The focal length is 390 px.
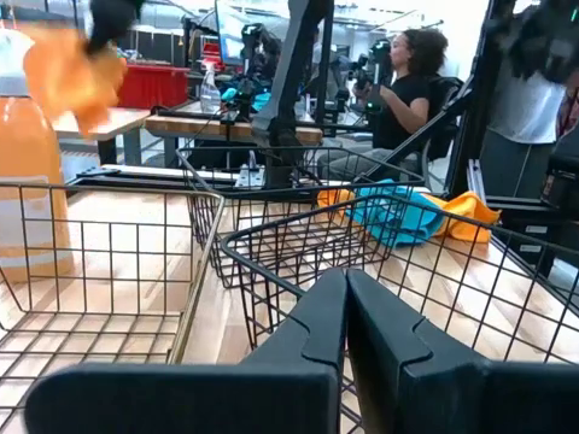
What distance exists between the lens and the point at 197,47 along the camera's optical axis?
315.6cm

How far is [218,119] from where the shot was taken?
5.774ft

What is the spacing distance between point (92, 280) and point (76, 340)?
107mm

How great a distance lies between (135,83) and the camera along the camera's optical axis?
1.945 meters

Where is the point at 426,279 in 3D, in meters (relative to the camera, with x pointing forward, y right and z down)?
(0.507, 0.182, 0.083)

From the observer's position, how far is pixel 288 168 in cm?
75.1

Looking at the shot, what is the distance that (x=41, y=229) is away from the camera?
41.6 centimetres

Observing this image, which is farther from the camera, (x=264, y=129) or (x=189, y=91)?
(x=189, y=91)

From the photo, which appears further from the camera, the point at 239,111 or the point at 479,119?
the point at 239,111

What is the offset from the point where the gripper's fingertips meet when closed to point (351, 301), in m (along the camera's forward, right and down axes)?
(-0.022, -0.003, -0.001)

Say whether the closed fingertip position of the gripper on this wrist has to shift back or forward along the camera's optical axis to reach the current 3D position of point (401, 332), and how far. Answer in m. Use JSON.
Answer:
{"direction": "back", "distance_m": 0.041}

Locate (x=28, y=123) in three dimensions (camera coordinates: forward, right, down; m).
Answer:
(0.398, -0.256, -0.092)

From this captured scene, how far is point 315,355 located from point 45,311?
1.384 ft

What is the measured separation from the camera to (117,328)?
0.382 meters

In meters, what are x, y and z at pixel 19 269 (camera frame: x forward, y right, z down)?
(0.425, -0.283, 0.055)

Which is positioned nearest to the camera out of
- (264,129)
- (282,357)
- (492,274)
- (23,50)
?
(282,357)

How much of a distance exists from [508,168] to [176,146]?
2732 millimetres

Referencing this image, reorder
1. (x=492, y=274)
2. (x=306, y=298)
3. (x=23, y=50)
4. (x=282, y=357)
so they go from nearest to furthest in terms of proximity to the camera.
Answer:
1. (x=282, y=357)
2. (x=306, y=298)
3. (x=23, y=50)
4. (x=492, y=274)

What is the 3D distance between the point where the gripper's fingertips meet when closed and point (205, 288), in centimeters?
37.0

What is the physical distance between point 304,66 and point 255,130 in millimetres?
147

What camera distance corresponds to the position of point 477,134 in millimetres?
727

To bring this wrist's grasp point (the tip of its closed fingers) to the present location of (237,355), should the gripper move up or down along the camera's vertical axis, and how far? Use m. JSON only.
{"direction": "down", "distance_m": 0.105}

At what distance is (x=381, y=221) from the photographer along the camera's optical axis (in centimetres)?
60.7

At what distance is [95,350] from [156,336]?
0.165 feet

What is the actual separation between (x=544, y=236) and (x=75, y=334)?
2.886 ft

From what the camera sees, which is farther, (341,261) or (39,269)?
(341,261)

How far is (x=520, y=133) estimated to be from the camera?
3069 mm
